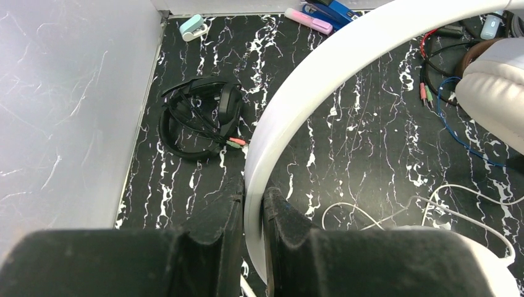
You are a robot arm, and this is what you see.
Input: Answer false or true: the white ear cup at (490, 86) is to the left of the black headphones.
Output: false
Input: If the white ear cup were knocked straight sideways toward the closer of the photo's left and right edges, which edge would it head for, left or right?
Output: right
Input: From the camera's view, which side of the gripper is the black headphones not on, right or left?
Output: right
Input: Which would a lidar pulse from the camera bounce back from sooner: the black headphones or the white ear cup?
Output: the white ear cup
Input: If the camera were focused on the black headphones, would switching to the white ear cup mean focusing nearer?
Output: yes
